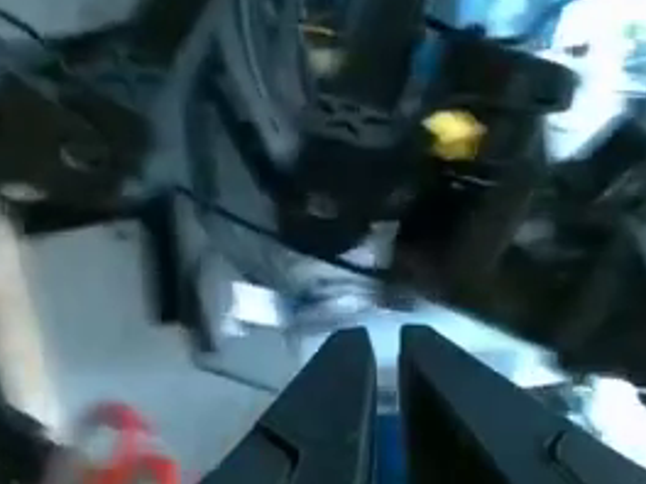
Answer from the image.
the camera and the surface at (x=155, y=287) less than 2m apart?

Yes

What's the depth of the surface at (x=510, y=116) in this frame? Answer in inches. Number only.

15.2

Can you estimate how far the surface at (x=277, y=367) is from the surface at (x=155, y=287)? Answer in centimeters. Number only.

39.6

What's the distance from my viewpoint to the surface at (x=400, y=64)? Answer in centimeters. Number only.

39.7

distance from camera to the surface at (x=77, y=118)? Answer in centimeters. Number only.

39.4

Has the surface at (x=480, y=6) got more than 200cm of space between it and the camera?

No

